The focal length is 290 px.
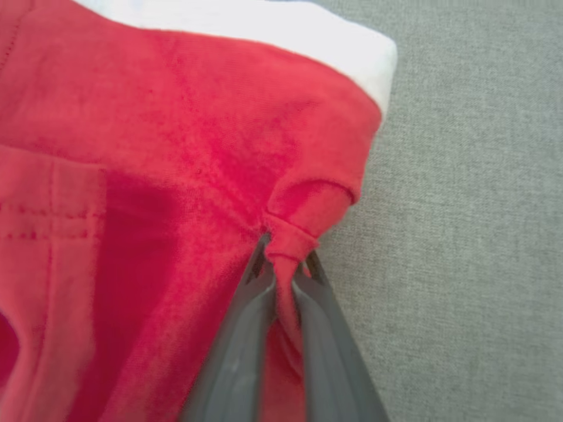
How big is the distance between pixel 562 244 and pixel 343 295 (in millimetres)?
91

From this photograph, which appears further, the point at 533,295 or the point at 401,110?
the point at 401,110

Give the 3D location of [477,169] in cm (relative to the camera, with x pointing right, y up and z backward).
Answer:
(8.6, 1.8, -12.1)

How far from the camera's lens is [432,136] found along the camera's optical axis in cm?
12.8

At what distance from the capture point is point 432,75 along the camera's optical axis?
13.8 cm

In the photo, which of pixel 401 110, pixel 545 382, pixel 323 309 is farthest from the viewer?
pixel 401 110

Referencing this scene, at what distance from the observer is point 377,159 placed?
0.417 feet

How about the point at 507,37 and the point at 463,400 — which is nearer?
the point at 463,400

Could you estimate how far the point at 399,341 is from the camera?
0.108m

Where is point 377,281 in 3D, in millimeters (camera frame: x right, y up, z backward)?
(38, -28, -114)

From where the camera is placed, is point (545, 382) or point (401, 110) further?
point (401, 110)

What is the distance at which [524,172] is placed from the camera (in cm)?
11.8

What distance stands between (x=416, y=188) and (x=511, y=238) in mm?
42

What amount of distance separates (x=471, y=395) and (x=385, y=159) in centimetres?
9.7

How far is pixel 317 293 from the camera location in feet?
0.239

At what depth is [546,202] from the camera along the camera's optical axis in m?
0.114

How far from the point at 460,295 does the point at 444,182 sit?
47 mm

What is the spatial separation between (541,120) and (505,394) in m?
0.119

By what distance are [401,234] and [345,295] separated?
0.034 meters

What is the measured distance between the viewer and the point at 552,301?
10.4cm

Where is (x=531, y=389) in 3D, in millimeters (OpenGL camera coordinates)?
(92, -66, -98)

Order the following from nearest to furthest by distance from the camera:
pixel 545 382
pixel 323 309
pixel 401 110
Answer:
pixel 323 309 → pixel 545 382 → pixel 401 110

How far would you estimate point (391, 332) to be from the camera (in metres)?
0.109
